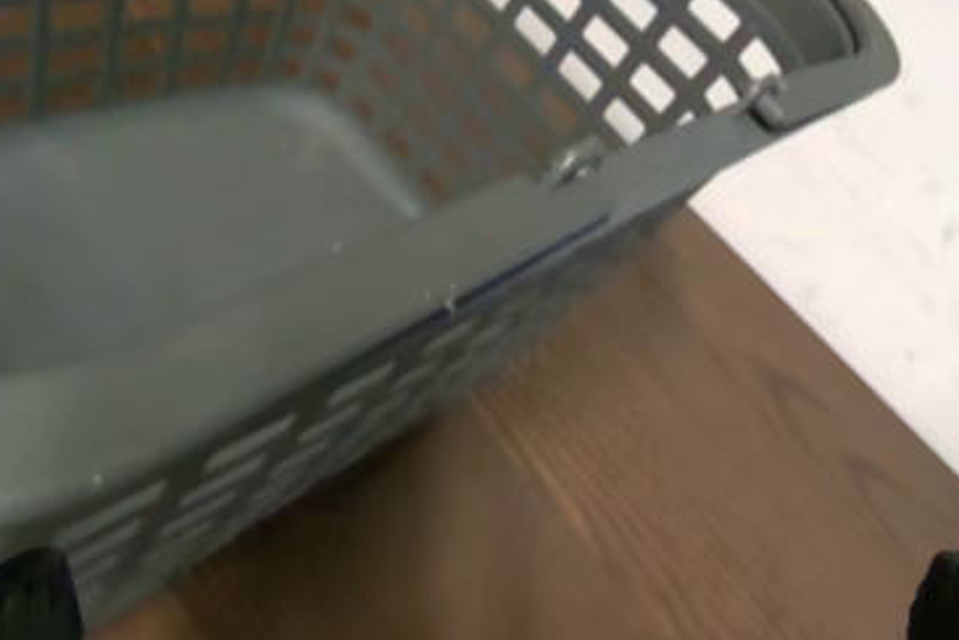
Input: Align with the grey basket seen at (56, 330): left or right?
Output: left
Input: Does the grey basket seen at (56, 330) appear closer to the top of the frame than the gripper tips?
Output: yes
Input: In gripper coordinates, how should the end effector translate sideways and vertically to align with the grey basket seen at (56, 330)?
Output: left 19.2 centimeters and down 10.4 centimeters
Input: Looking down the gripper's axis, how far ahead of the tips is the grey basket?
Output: 25.5 centimeters
